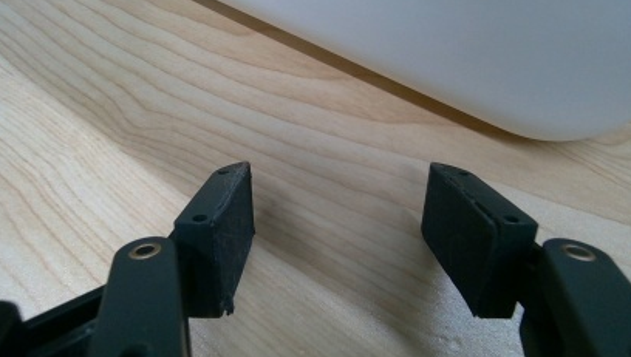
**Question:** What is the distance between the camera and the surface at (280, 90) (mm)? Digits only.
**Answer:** 136

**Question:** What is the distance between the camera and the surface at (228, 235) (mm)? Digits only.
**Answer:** 73

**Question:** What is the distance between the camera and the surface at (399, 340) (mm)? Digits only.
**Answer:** 92

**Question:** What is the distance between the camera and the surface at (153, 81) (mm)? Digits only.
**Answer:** 138

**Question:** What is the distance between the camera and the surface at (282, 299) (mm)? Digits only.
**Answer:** 97

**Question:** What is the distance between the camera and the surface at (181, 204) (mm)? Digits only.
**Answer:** 111

